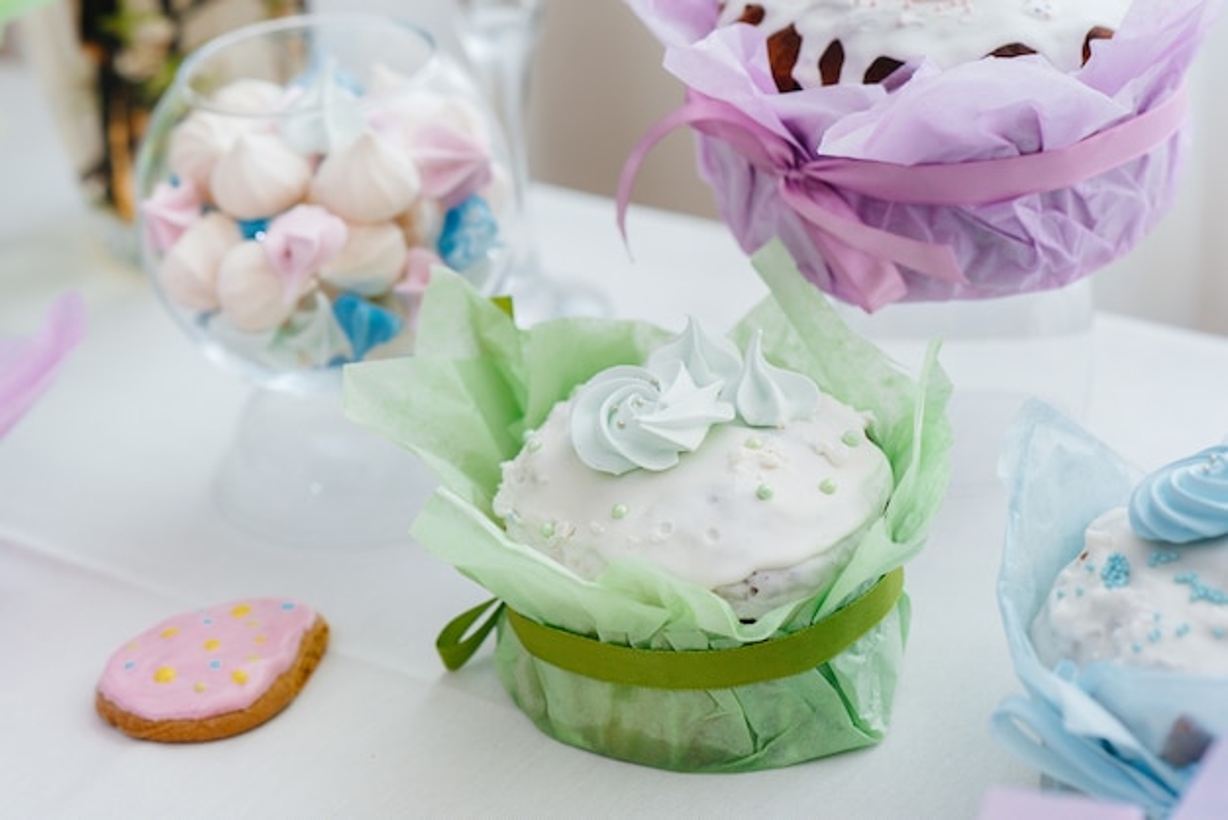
[request] Judging by the image, how wide do you think the clear glass vase is?
[reply] Probably around 12.3 centimeters.
[request] How far away from the viewer does the easter cake with white icing seen at (x=699, y=475) sit?
[reply] I'd estimate 71.8 centimeters.
[request] Ranking the clear glass vase and the green ribbon around cake seen at (x=675, y=664) by distance from the camera, which comes out farther?
[reply] The clear glass vase is the farther one.
[request] length the clear glass vase please
[reply] It comes to about 17.3 centimeters.
